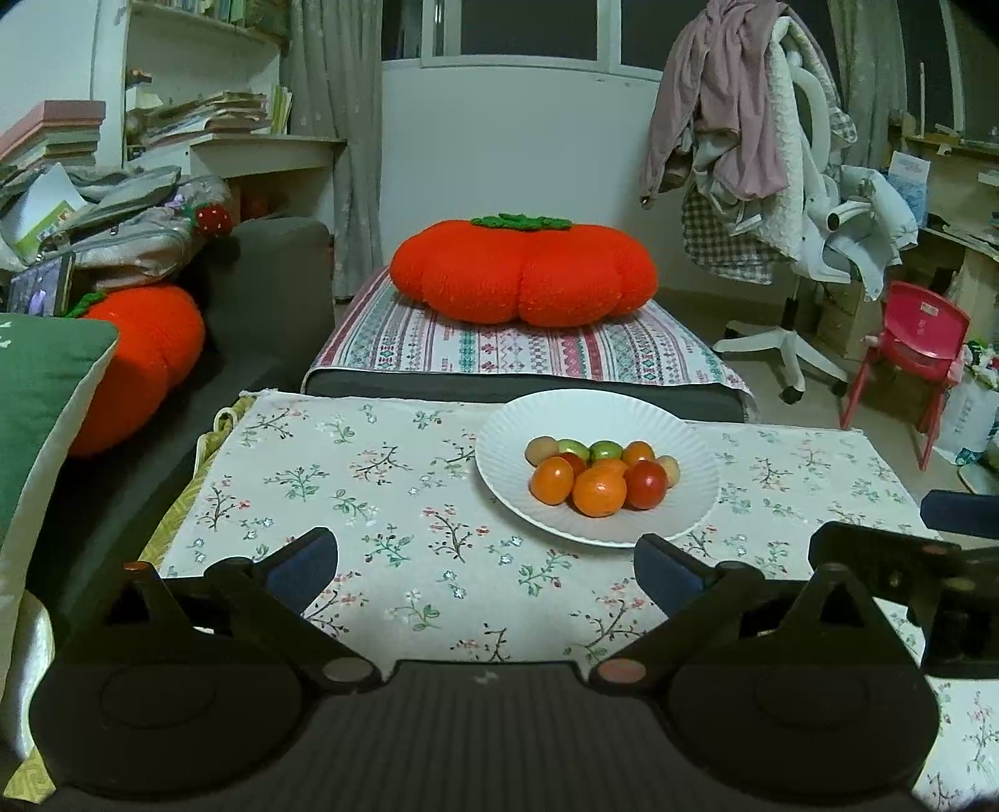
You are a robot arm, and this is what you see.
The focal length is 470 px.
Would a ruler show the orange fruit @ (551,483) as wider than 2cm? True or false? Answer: true
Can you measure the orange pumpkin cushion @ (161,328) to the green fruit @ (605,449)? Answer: 46.2cm
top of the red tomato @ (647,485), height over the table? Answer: 5.1cm
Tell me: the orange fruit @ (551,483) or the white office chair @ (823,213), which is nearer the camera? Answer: the orange fruit
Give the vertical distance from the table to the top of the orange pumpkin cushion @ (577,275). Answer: 16.3cm
